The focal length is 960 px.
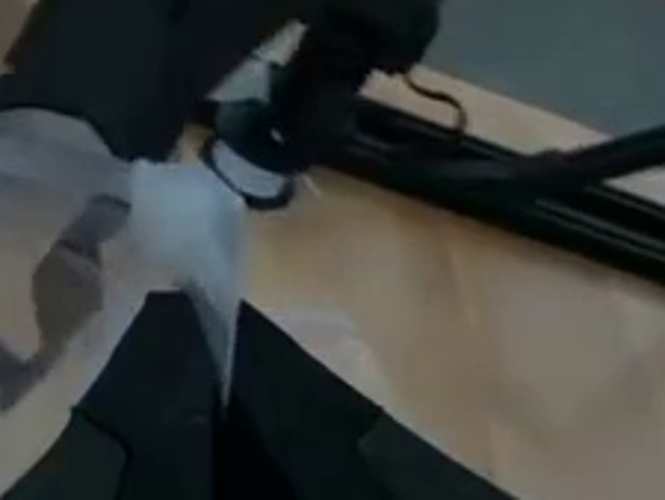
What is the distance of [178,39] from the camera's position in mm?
143

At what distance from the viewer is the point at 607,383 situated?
2.127ft

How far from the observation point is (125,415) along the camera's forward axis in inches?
2.94

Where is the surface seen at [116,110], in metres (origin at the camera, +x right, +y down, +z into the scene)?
(-0.032, -0.020, 0.138)

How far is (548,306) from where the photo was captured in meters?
0.67

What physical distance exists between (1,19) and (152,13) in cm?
33.2

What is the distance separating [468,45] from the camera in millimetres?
2687

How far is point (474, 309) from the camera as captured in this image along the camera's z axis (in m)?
0.63

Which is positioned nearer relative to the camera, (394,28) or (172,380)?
(172,380)

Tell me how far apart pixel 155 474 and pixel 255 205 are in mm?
539

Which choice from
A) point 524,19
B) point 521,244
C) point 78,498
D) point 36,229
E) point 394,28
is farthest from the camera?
point 524,19

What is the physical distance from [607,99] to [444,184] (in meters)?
2.28

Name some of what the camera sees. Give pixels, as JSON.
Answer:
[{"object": "clear crinkly plastic bag", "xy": [36, 229]}]

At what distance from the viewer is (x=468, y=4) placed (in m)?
2.88

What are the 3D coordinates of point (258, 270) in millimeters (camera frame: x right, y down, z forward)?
(-45, 12, 565)

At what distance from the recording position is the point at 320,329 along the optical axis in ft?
1.81

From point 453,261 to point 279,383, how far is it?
58.1 centimetres

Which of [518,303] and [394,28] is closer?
[394,28]
